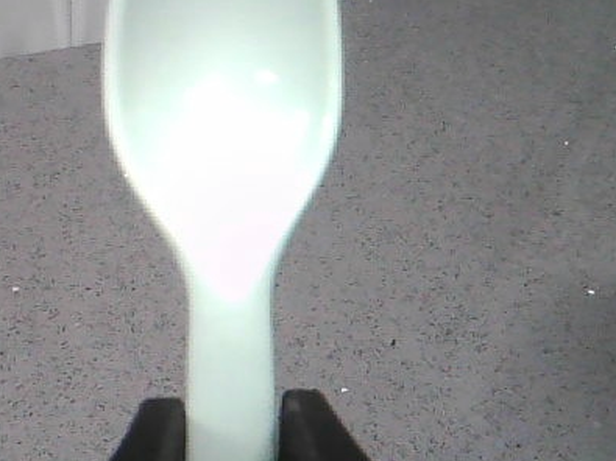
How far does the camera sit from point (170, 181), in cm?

About 14.3 cm from the camera.

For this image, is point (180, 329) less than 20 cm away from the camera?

Nope.

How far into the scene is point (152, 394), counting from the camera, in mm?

I'd say 471 mm.

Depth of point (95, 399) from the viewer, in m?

I'd say 0.463 m.

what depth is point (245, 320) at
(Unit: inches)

I'd estimate 4.5 in.

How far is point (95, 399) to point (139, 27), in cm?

approx 36.1 cm

